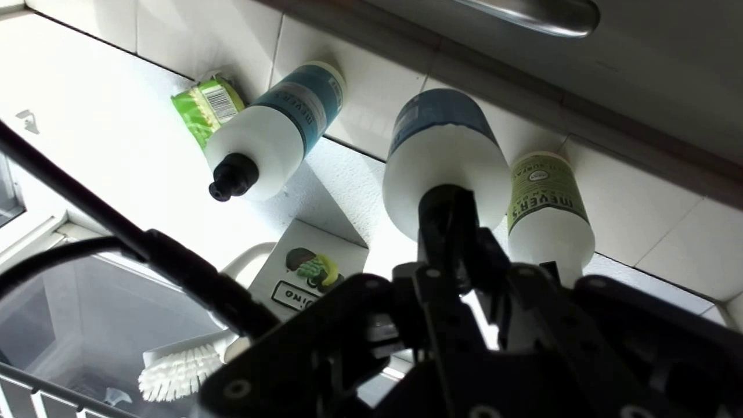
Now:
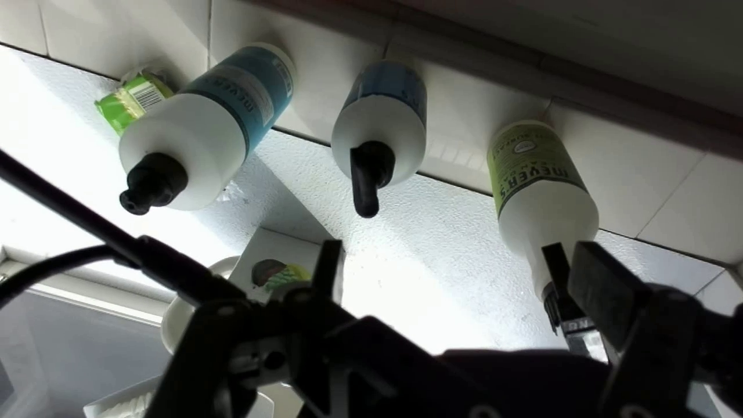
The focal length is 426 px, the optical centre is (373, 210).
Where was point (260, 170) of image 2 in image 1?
[303, 169]
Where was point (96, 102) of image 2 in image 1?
[172, 97]
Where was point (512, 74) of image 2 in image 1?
[536, 109]
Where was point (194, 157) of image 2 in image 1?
[265, 159]
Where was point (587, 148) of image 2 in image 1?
[596, 182]
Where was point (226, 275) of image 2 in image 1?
[263, 259]
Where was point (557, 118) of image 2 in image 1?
[571, 152]
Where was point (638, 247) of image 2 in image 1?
[635, 275]
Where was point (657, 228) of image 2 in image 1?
[654, 260]
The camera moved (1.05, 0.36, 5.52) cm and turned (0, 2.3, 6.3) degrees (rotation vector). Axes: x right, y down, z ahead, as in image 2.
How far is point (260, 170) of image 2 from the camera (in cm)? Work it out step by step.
Match in image 1: (303, 169)
Lens distortion: small
Corrected for the turn = (303, 169) rotated by (0, -2.3, -6.3) degrees = (281, 178)
Disparity in x = 281 - 260 = 21 px
Pixels from centre = 281 - 373 = -92 px
Depth = (focal length × move right - pixels from centre × move ahead) / disparity = (426 × 1.05 - (-92) × 5.52) / 21 = (447.3 - (-507.84)) / 21 = 955.14 / 21 = 45.5 cm
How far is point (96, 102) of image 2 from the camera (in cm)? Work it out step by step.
Match in image 1: (172, 97)
Lens distortion: small
Corrected for the turn = (172, 97) rotated by (0, -2.3, -6.3) degrees = (139, 119)
Disparity in x = 139 - 96 = 43 px
Pixels from centre = 139 - 373 = -234 px
Depth = (focal length × move right - pixels from centre × move ahead) / disparity = (426 × 1.05 - (-234) × 5.52) / 43 = (447.3 - (-1291.68)) / 43 = 1738.98 / 43 = 40.4 cm
